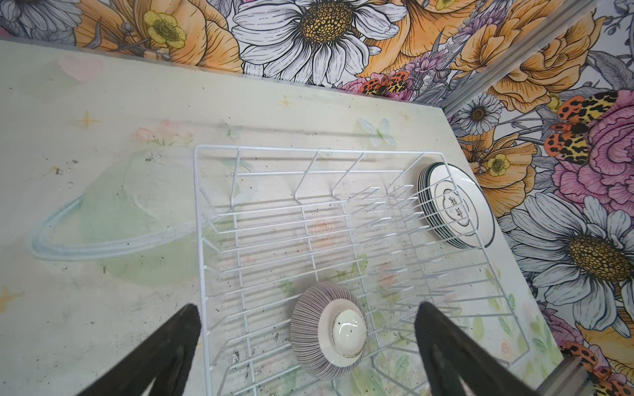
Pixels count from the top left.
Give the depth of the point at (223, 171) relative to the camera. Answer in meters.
0.372

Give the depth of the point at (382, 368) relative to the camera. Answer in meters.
0.354

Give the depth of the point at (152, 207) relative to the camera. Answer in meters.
0.311

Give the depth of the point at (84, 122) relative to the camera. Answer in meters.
0.317

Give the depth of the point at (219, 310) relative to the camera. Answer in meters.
0.298

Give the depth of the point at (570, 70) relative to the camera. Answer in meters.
0.543

